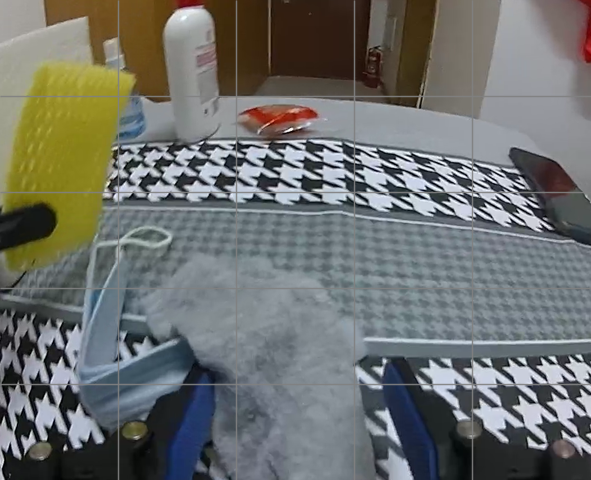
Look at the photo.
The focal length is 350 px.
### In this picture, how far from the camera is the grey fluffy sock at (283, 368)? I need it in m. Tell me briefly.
Looks like 0.124m.

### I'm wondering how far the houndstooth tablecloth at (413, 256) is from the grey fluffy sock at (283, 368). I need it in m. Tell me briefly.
Close to 0.126m.

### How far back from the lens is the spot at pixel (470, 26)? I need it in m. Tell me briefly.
1.102m or so.

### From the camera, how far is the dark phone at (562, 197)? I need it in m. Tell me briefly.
Close to 0.270m.

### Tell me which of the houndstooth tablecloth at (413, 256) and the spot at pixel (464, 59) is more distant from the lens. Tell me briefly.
The more distant is the spot at pixel (464, 59).

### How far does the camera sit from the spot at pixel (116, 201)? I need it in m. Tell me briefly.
It's 0.265m away.

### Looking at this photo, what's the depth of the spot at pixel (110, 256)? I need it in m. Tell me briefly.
0.212m from the camera.

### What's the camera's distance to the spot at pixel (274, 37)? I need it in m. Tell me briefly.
3.282m.

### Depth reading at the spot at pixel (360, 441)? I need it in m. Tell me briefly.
The camera is 0.110m from the spot at pixel (360, 441).

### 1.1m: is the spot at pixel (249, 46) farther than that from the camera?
yes

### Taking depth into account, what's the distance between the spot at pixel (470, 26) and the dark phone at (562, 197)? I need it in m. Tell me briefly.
Roughly 1.285m.

